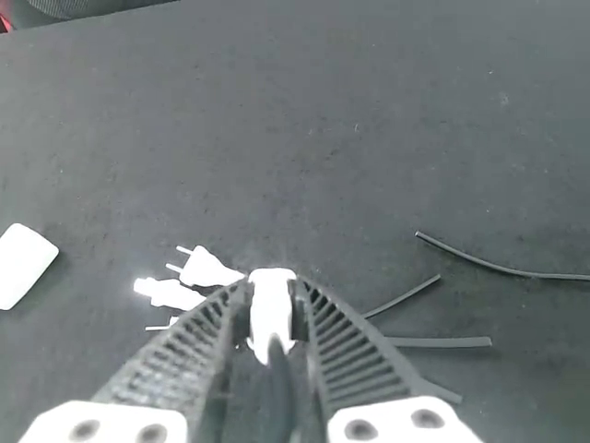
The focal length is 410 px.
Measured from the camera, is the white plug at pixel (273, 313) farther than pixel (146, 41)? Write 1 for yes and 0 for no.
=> 0
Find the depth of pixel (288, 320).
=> 119 mm
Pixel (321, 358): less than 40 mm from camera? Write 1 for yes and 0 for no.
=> 0
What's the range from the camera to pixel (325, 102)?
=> 291 mm
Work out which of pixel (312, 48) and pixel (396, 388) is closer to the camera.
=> pixel (396, 388)
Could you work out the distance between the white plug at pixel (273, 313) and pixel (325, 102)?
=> 205 mm
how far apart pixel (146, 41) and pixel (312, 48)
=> 134 mm
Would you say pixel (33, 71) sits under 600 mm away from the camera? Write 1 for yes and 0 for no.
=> 1
